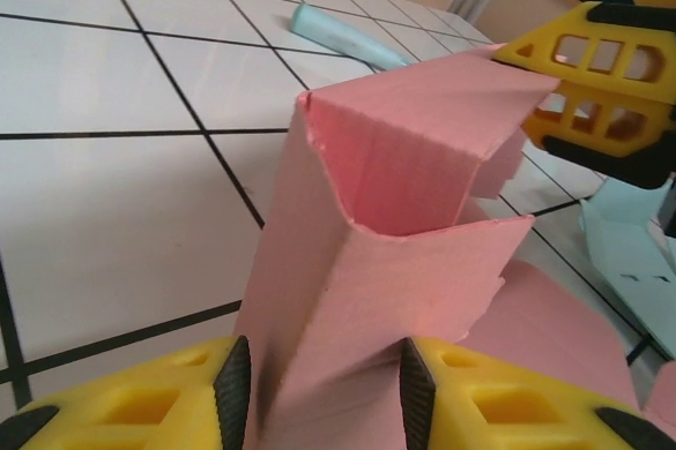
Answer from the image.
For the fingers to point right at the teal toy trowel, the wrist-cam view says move up.
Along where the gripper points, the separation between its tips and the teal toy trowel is 34 cm.
